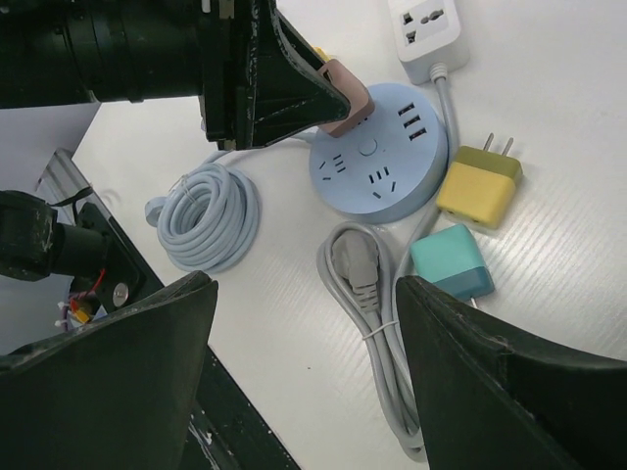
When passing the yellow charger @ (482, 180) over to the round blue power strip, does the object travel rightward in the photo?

no

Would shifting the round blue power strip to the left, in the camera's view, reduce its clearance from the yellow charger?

no

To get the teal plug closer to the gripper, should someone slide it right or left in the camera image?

left

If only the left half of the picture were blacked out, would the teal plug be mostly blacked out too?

no

